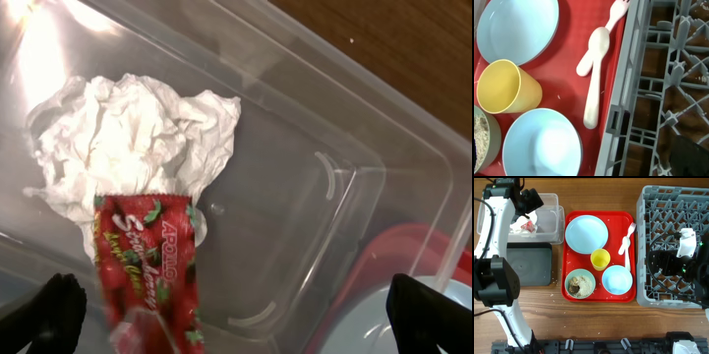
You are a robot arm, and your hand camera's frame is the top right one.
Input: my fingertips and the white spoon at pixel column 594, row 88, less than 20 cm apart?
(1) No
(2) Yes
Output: (1) No
